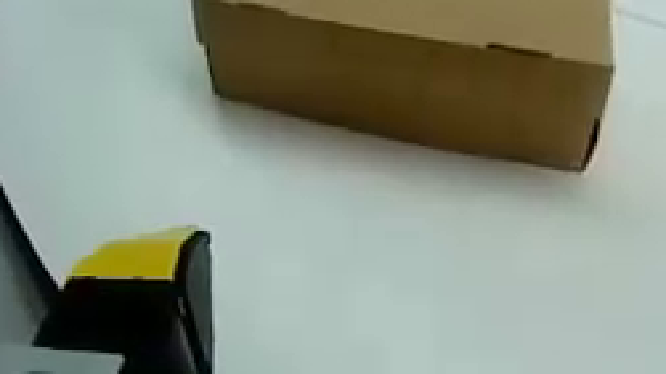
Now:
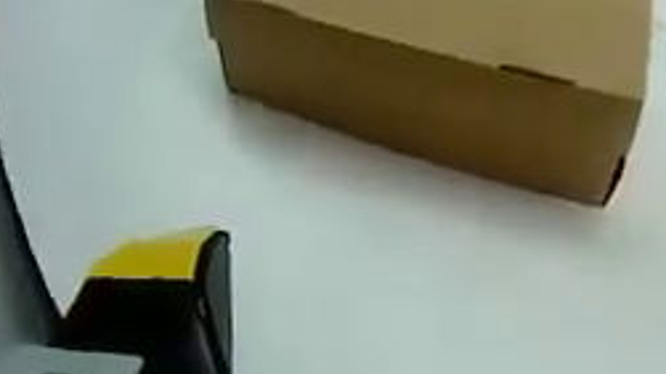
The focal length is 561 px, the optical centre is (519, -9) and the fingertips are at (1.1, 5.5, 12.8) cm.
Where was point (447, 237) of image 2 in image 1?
[431, 212]
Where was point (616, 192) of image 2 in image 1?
[593, 157]
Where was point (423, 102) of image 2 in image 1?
[405, 87]
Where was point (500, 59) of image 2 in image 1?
[484, 39]
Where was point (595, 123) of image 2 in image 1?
[571, 94]
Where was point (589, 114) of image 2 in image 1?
[564, 87]
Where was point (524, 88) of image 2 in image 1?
[502, 67]
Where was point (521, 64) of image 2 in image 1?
[503, 42]
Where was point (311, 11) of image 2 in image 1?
[300, 10]
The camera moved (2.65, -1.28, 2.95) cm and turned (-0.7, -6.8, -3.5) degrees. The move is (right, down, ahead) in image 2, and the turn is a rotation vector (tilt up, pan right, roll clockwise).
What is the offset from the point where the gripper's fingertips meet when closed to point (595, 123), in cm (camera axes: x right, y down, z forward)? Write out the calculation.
In image 1: (571, 94)
Lens distortion: small
With the camera's turn undone = (571, 94) rotated by (0.7, 6.8, 3.5) degrees = (633, 94)
Parallax in x = 633 - 595 = 38 px
Pixels from centre = 633 - 519 = 114 px
Depth = (focal length · move right - pixels from centre · move ahead) / parallax = (561 · 2.65 - 114 · 2.95) / 38 = (1486.65 - 336.3) / 38 = 1150.35 / 38 = 30.3 cm
Right of the camera ≈ 4.2 cm
Down from the camera ≈ 7.3 cm
From the fingertips = (right, down, depth) - fingertips = (4.2, 7.3, 30.3) - (1.1, 5.5, 12.8) = (3.1, 1.8, 17.5) cm
Is that point where the fingertips would close? no
